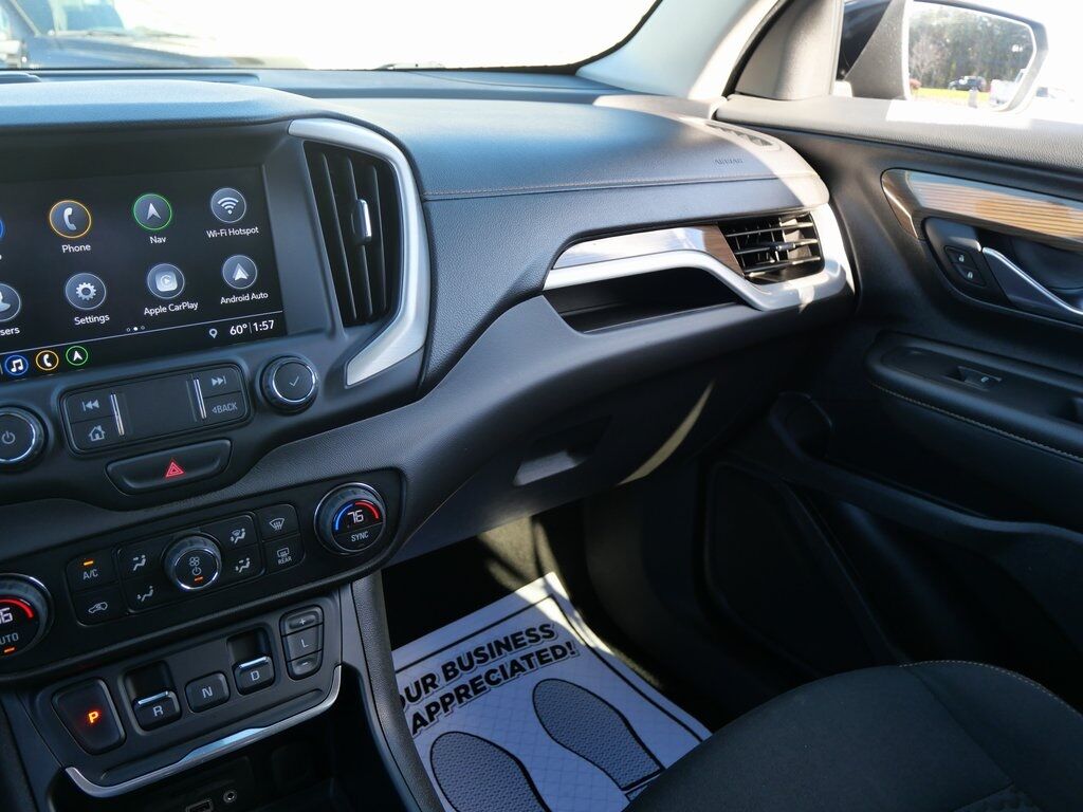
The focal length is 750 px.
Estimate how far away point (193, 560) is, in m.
0.446
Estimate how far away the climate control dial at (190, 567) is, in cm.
45.5
